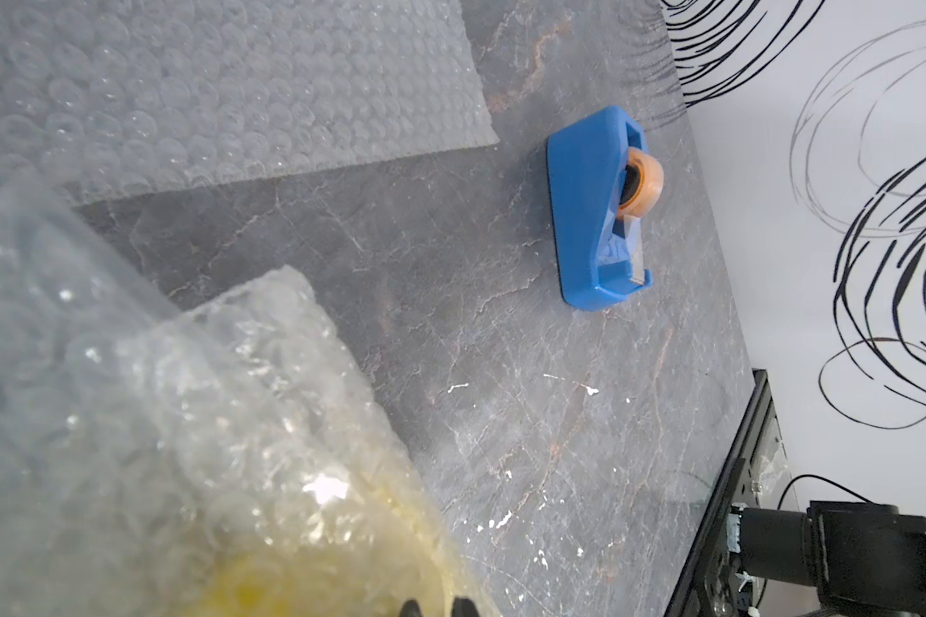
Please work out how wide the tape dispenser is.
=> 67 mm
Where along the depth axis is the tape dispenser, counting from the camera?
=> 285 mm
